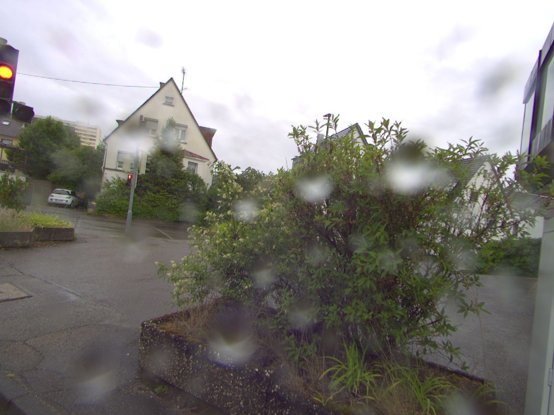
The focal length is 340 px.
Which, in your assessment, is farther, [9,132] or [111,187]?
[9,132]

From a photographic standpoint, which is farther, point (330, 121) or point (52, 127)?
point (52, 127)

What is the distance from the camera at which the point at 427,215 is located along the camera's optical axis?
194 centimetres

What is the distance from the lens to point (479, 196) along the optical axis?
7.06ft

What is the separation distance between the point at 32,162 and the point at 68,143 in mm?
3917

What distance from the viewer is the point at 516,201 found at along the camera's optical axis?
2029 mm

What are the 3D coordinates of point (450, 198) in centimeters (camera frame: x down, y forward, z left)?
(-5, 206, -105)

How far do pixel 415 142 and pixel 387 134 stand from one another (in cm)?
25

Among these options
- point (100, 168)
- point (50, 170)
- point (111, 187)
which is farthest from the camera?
point (50, 170)

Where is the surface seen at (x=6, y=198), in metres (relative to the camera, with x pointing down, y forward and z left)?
(-0.19, 7.75, 6.14)

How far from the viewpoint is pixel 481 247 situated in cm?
234

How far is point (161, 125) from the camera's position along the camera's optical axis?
2733 centimetres

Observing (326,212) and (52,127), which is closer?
(326,212)

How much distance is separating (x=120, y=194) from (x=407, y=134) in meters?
24.7

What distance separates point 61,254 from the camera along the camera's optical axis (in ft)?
23.2

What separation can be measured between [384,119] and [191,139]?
27421 millimetres

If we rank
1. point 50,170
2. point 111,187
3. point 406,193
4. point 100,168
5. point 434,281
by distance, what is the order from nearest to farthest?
1. point 406,193
2. point 434,281
3. point 111,187
4. point 100,168
5. point 50,170

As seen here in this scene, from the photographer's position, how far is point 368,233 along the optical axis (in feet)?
6.90

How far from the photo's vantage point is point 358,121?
2.57 meters

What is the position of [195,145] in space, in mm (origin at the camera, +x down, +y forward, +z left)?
(-4905, 28083, 6642)

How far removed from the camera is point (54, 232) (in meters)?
8.26

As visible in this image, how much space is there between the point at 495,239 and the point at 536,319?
16.5ft

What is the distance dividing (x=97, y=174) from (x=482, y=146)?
31798 millimetres
